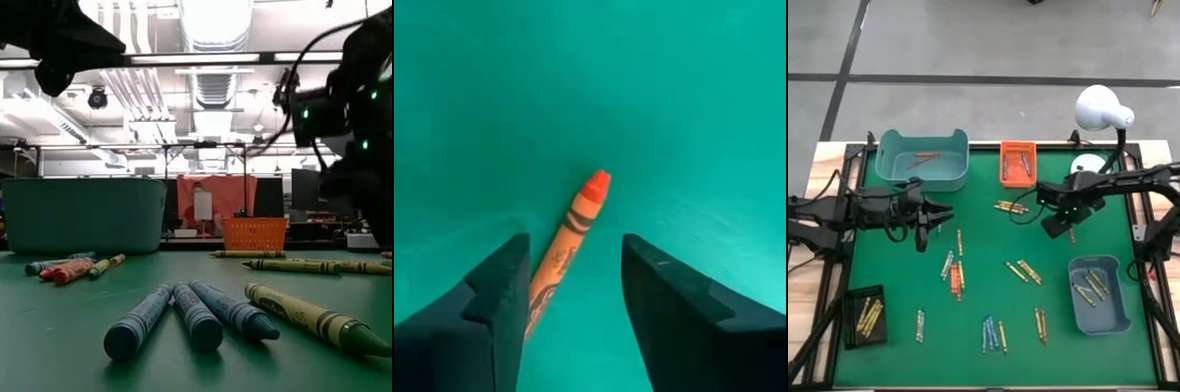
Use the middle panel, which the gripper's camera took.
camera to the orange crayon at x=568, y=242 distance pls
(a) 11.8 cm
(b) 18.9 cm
a
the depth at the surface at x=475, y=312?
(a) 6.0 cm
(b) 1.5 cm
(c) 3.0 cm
a
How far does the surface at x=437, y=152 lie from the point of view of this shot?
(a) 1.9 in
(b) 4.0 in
b
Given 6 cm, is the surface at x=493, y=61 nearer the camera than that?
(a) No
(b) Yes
a
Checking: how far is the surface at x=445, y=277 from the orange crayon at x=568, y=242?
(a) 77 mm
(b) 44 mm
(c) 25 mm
b
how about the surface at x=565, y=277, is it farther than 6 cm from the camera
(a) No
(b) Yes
b
